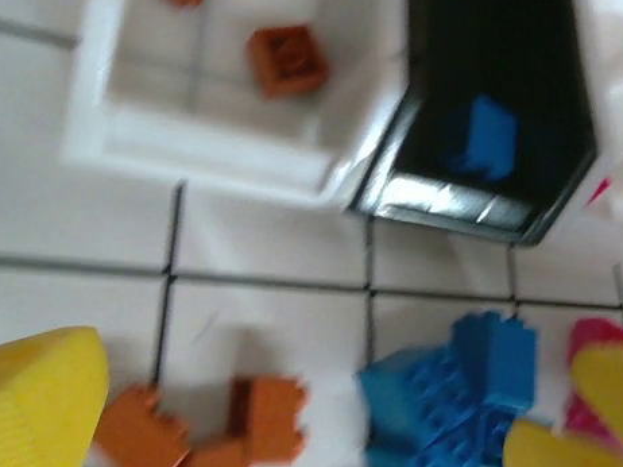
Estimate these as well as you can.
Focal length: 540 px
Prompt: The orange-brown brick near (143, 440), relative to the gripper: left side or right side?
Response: Left.

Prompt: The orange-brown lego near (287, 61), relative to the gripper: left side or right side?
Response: Left.

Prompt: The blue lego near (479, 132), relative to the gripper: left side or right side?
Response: Right.

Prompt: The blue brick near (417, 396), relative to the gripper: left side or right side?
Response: Right.

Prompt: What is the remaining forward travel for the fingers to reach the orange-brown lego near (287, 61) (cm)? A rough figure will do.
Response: 20 centimeters.

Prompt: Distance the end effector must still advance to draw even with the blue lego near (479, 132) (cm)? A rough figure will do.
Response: 21 centimeters.

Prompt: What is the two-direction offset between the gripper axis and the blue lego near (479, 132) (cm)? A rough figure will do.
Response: Right: 7 centimeters / down: 5 centimeters.

